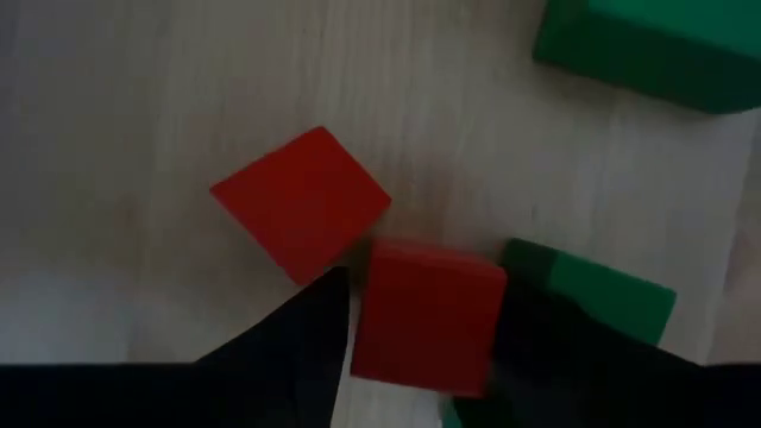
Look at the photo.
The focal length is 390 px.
Question: Suppose a bug flipped the camera feed horizontally. Would the red block located at (427, 314) then show up to the right or left of the green block located at (593, 299)?
Answer: Right.

Question: Which side of the green block located at (593, 299) would I tap, left or right as seen in the image, to move it farther from the red block located at (427, 314)?
Answer: Left.

